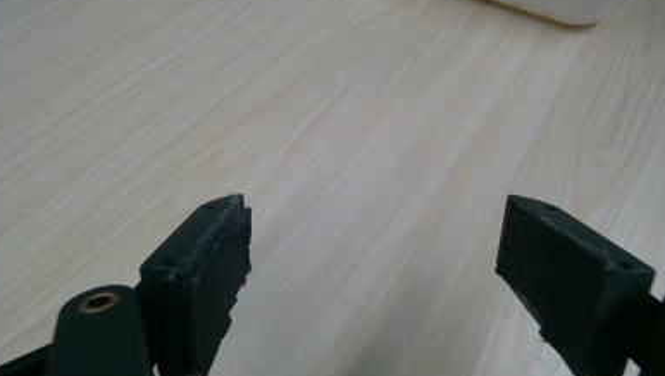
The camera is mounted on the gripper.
pixel (562, 249) depth value - 3 inches
pixel (662, 194) range from camera - 7 inches
Distance (pixel (357, 185), pixel (562, 249)) - 5 inches
depth at pixel (433, 168) - 8 inches
